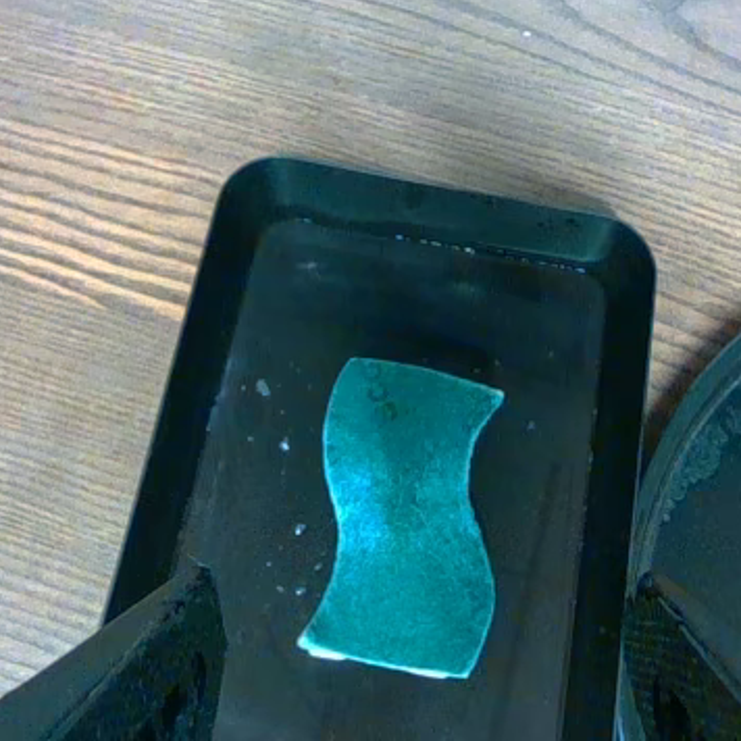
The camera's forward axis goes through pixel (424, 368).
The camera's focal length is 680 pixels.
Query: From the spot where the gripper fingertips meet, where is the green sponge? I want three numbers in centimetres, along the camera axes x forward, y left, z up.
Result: (15.4, 0.7, -5.8)
